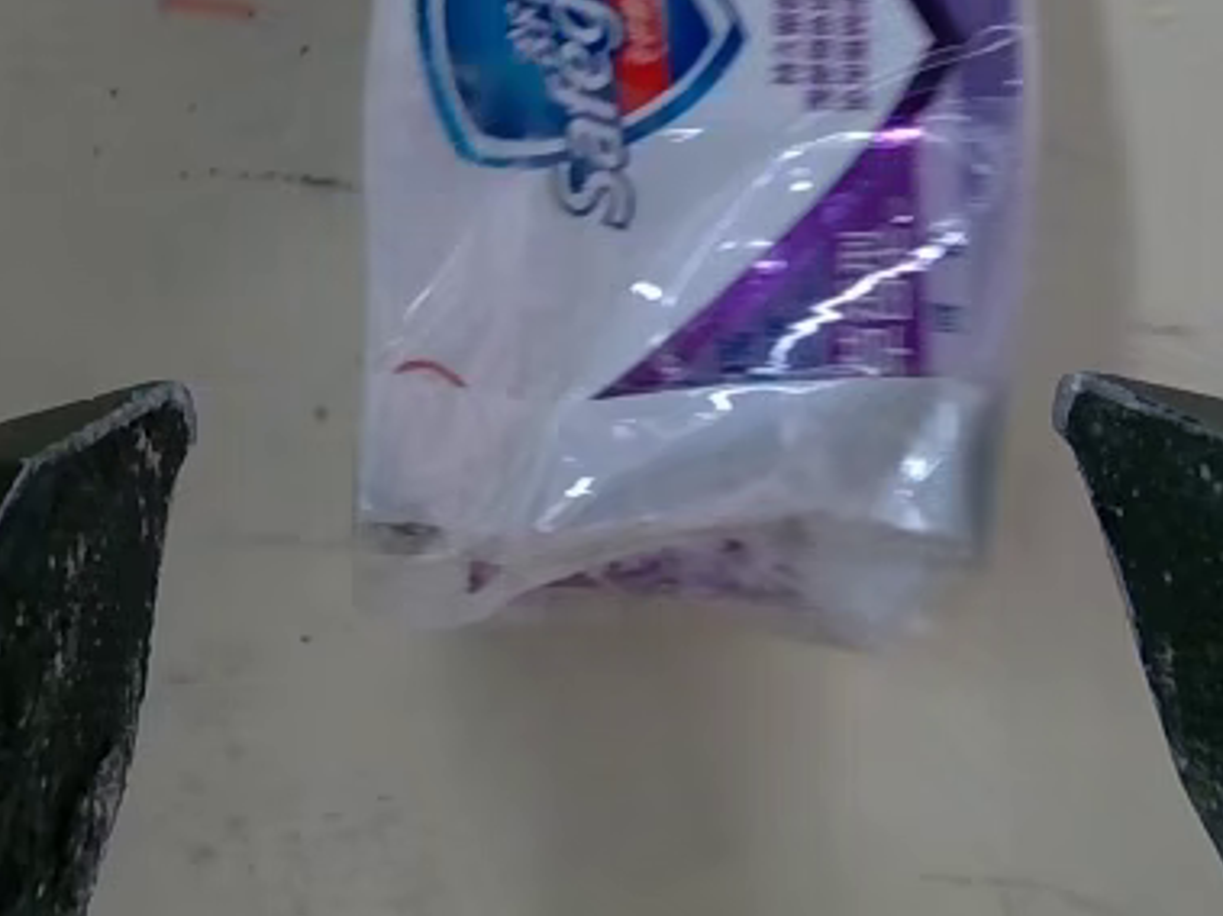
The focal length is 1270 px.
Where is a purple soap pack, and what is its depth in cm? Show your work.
Location: (695, 98)
Endpoints: (369, 97), (1030, 108)
Size in pixels = sqrt((1030 - 369)^2 + (108 - 97)^2) = 661 px
True size ≈ 6.1 cm
Distance = focal length * true size / size in pixels = 1270 * 6.1 / 661 = 11.7 cm
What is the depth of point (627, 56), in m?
0.117
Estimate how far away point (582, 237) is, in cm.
11.3
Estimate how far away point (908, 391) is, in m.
0.108
